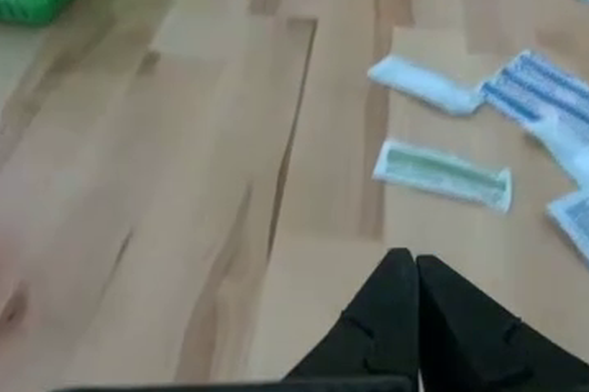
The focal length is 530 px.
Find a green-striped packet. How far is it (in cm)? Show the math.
Position in the image: (427, 169)
Edge pixels: (379, 157), (510, 191)
Span in pixels = sqrt((510 - 379)^2 + (191 - 157)^2) = 135 px
Actual span ≈ 6.1 cm
Depth = focal length * actual span / span in pixels = 530 * 6.1 / 135 = 23.9 cm
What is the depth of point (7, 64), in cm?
26.7
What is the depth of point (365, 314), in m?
0.077
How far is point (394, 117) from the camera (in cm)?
26.2
